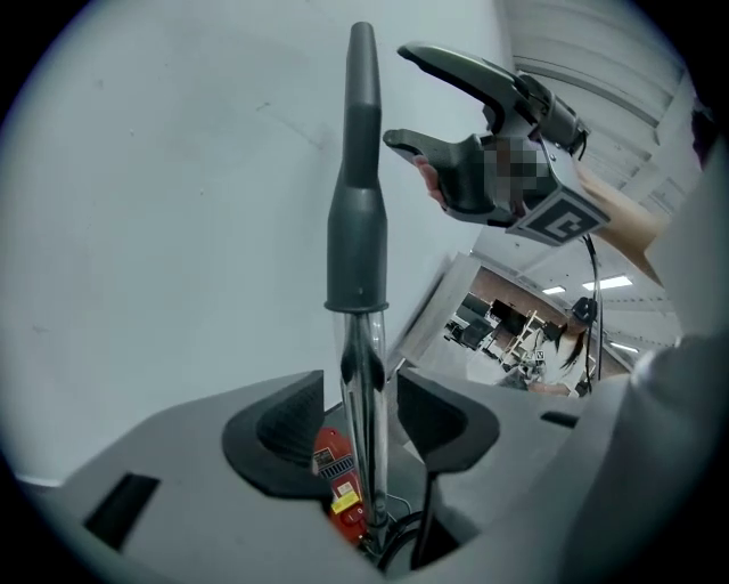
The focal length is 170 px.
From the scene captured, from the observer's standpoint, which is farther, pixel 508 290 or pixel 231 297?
pixel 508 290

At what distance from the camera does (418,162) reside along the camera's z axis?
0.464 feet

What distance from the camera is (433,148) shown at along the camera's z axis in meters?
0.13

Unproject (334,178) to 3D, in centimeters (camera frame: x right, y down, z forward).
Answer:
(-4.2, -15.7, 21.3)

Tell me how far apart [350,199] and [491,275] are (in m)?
6.59

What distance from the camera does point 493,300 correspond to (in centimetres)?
498.6

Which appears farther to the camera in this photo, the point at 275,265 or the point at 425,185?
the point at 425,185

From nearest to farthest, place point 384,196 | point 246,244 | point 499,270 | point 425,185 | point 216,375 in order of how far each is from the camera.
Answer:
point 246,244, point 216,375, point 384,196, point 425,185, point 499,270

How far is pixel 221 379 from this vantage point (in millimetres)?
218

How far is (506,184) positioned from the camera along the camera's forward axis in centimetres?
11.3

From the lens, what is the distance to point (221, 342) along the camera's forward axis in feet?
0.65

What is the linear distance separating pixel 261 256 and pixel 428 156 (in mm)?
218

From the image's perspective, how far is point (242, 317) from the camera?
211mm

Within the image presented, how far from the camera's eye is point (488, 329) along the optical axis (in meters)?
2.91

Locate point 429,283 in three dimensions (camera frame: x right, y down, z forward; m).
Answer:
(0.342, -0.039, 0.864)

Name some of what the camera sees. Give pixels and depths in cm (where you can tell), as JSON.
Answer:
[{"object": "dark grey crevice nozzle", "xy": [359, 205], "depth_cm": 8.4}, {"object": "chrome wand", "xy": [361, 421]}]

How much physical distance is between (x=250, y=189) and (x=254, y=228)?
44mm

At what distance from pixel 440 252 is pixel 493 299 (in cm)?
584.7
